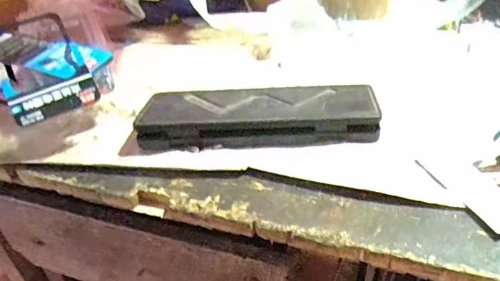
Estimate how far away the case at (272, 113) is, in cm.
46.2
